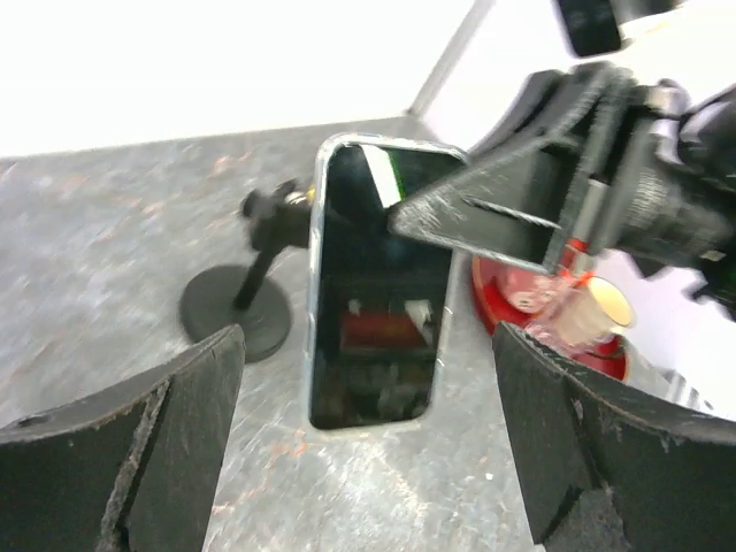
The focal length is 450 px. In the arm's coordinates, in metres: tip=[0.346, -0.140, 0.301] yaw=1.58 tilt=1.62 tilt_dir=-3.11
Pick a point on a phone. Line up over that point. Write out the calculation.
Phone: pixel (376, 281)
Spot straight below the gripper: (217, 535)
Offset right in the picture: about 0.017 m
Offset up in the picture: about 0.057 m
Picture right, in the arm's axes = (cos(yaw), sin(yaw)) = (cos(1.58), sin(1.58)) = (-0.009, 1.000)
Picture up, in the arm's axes = (-sin(yaw), cos(yaw)) = (-1.000, -0.009)
Move = offset right * picture right + offset up * picture up = 0.017 * (-0.009, 1.000) + 0.057 * (-1.000, -0.009) = (-0.057, 0.016) m
Goal = tip + move = (0.346, -0.140) + (-0.057, 0.016) = (0.289, -0.124) m
Distance to move = sqrt((-0.057)^2 + 0.016^2) = 0.059 m
Lined up already (within 0.02 m)? 0.059 >= 0.02, so no
